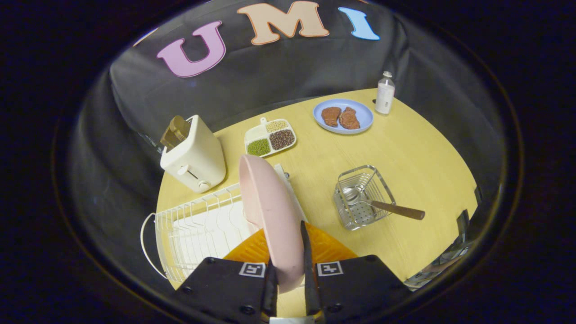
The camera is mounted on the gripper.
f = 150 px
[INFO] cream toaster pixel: (x=193, y=155)
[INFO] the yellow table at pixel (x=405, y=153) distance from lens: 34.8 centimetres
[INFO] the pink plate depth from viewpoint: 9.0 centimetres
